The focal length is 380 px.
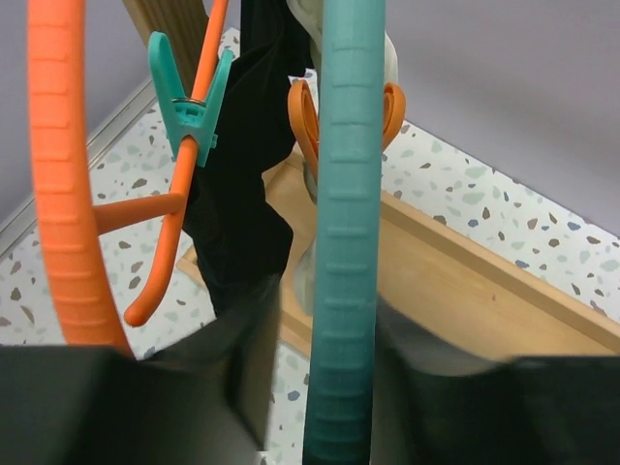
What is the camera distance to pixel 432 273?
1.735 ft

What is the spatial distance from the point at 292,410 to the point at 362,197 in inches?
17.61

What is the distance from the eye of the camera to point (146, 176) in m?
0.59

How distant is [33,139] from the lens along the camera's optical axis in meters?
0.07

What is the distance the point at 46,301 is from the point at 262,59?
0.52m

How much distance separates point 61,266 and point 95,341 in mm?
19

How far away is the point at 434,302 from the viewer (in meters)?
0.52

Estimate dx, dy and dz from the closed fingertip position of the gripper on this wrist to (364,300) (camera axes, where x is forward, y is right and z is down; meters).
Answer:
(-0.049, 0.014, -0.001)

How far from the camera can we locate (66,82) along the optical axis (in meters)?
0.07

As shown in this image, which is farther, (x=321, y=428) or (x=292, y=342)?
(x=292, y=342)

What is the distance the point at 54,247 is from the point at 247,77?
143mm

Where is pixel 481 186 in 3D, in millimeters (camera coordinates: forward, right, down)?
(577, 250, -79)

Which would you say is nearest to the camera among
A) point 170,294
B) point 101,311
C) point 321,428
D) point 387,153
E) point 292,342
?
point 101,311

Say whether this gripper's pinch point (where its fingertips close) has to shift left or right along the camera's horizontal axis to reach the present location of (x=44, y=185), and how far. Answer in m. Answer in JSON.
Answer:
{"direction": "left", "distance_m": 0.050}

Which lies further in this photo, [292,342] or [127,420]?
[292,342]

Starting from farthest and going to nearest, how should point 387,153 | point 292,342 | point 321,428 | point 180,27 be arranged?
point 387,153 > point 292,342 > point 180,27 > point 321,428

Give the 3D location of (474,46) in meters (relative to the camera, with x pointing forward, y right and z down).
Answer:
(0.443, 0.184, -0.225)

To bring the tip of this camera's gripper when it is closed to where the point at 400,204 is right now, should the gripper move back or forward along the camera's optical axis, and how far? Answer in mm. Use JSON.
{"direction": "forward", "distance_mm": 364}

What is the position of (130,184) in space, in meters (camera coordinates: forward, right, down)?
(0.587, -0.291, -0.084)

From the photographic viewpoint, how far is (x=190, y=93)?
0.28m

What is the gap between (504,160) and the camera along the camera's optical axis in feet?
1.85

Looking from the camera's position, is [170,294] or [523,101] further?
[170,294]

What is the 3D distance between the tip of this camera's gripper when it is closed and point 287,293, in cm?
38.0

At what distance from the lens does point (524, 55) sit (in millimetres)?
414

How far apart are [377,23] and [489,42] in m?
0.41

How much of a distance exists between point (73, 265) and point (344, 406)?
74 millimetres

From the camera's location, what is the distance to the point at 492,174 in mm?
583
